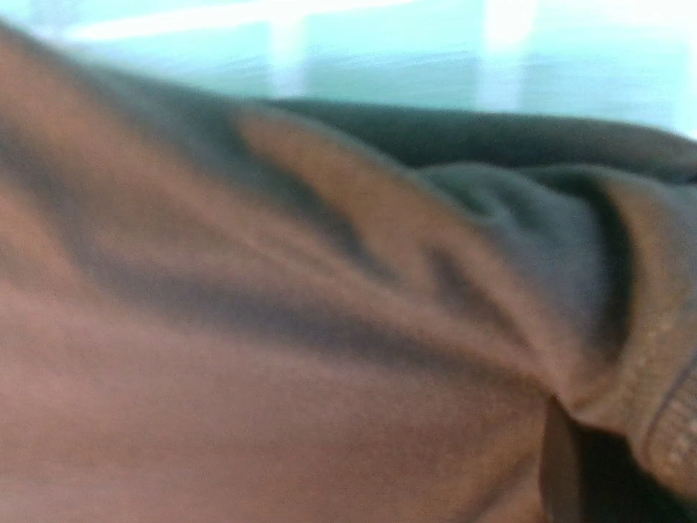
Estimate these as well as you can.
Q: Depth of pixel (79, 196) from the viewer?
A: 14 centimeters.
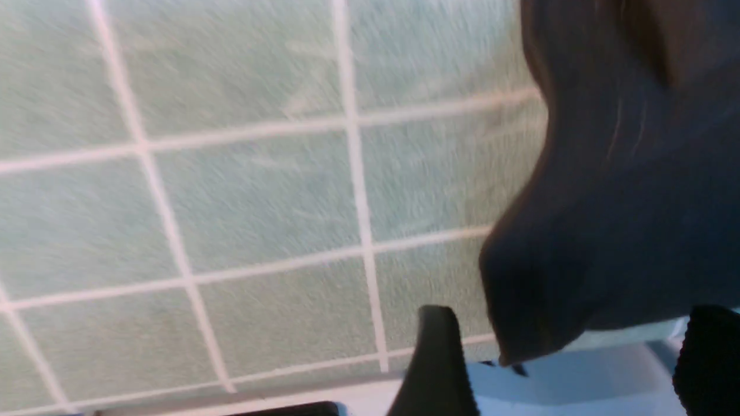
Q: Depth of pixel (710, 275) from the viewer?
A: 16 centimeters.
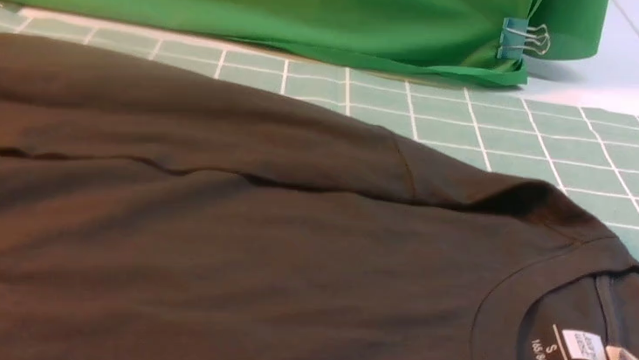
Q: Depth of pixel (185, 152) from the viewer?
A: 45 centimeters.
